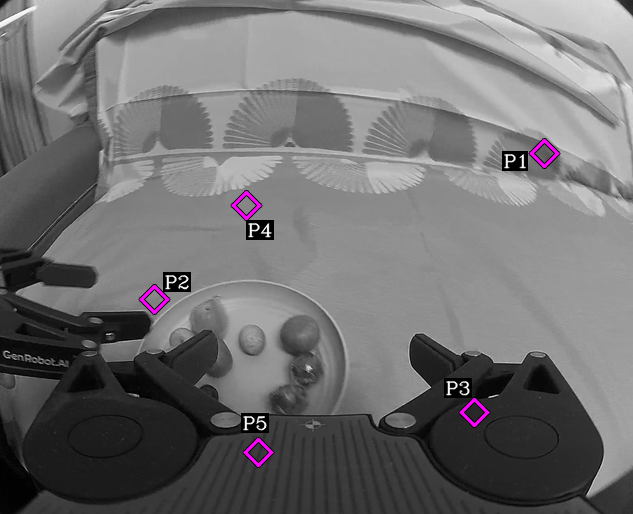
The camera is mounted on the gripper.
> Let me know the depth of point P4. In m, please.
Roughly 0.482 m from the viewpoint.
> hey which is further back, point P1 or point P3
Point P1, I'd say.
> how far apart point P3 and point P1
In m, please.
They're about 0.839 m apart.
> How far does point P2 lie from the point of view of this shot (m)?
Looks like 0.328 m.
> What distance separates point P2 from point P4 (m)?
Roughly 0.227 m in a straight line.
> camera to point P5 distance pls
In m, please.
Roughly 0.047 m from the viewpoint.
